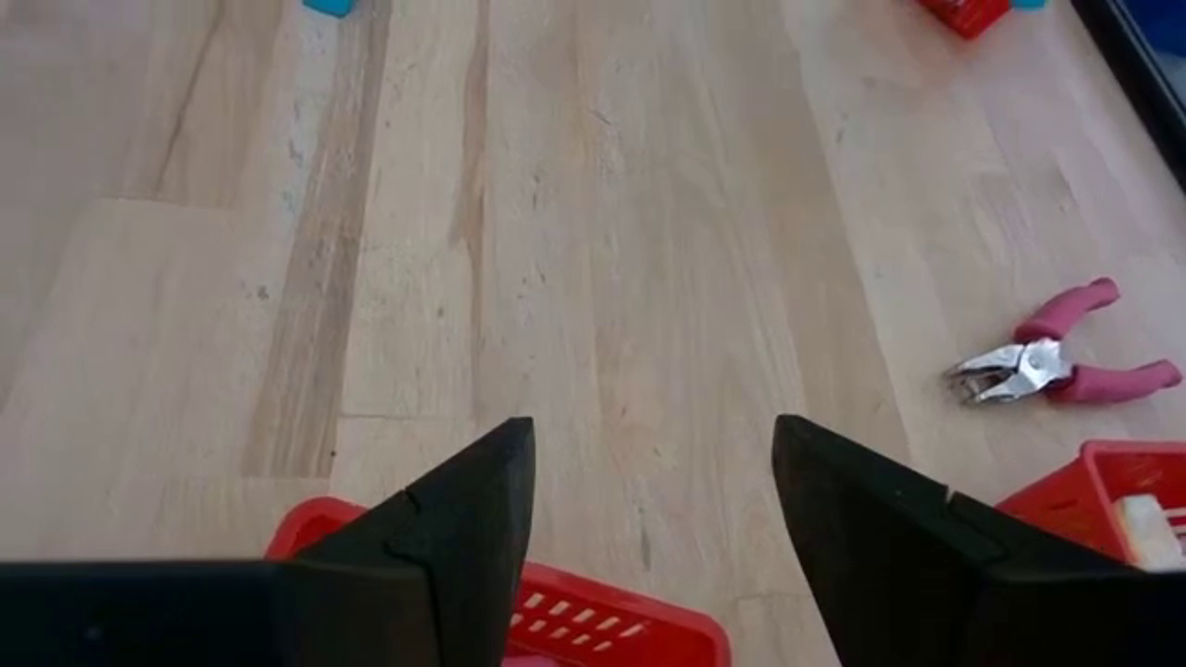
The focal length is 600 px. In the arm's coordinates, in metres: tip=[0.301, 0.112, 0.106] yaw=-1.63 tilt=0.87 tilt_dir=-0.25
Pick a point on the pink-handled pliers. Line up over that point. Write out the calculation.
Pink-handled pliers: at (1023, 369)
Where the gripper would land: (553, 540)
Offset right in the image: about 0.219 m
Offset up in the image: about 0.084 m
Image right, in the arm's axes = (cos(yaw), sin(yaw)) = (cos(-1.63), sin(-1.63)) = (-0.059, -0.998)
Image up, in the arm's axes = (-sin(yaw), cos(yaw)) = (0.998, -0.059)
Move = offset right * image right + offset up * image up = 0.219 * (-0.059, -0.998) + 0.084 * (0.998, -0.059) = (0.071, -0.224) m
Target = tip + move = (0.301, 0.112) + (0.071, -0.224) = (0.372, -0.112) m
Length of the move = sqrt(0.071^2 + (-0.224)^2) = 0.235 m
Lined up to begin with (within 0.02 m)? 0.235 >= 0.02, so no
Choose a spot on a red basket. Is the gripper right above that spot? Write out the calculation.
Red basket: at (590, 623)
Where the gripper would land: (553, 540)
Offset right in the image: about 0.005 m
Offset up in the image: about -0.028 m
Image right, in the arm's axes = (cos(yaw), sin(yaw)) = (cos(-1.63), sin(-1.63)) = (-0.059, -0.998)
Image up, in the arm's axes = (-sin(yaw), cos(yaw)) = (0.998, -0.059)
Move = offset right * image right + offset up * image up = 0.005 * (-0.059, -0.998) + (-0.028) * (0.998, -0.059) = (-0.028, -0.003) m
Target = tip + move = (0.301, 0.112) + (-0.028, -0.003) = (0.273, 0.109) m
Length of the move = sqrt((-0.028)^2 + (-0.003)^2) = 0.028 m
Lined up (within 0.02 m)? 0.028 >= 0.02, so no
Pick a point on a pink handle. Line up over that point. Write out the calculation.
Pink handle: at (1057, 317)
Where the gripper would land: (553, 540)
Offset right in the image: about 0.251 m
Offset up in the image: about 0.115 m
Image right, in the arm's axes = (cos(yaw), sin(yaw)) = (cos(-1.63), sin(-1.63)) = (-0.059, -0.998)
Image up, in the arm's axes = (-sin(yaw), cos(yaw)) = (0.998, -0.059)
Move = offset right * image right + offset up * image up = 0.251 * (-0.059, -0.998) + 0.115 * (0.998, -0.059) = (0.100, -0.257) m
Target = tip + move = (0.301, 0.112) + (0.100, -0.257) = (0.401, -0.145) m
Length of the move = sqrt(0.100^2 + (-0.257)^2) = 0.276 m
Lined up to begin with (within 0.02 m)? 0.276 >= 0.02, so no
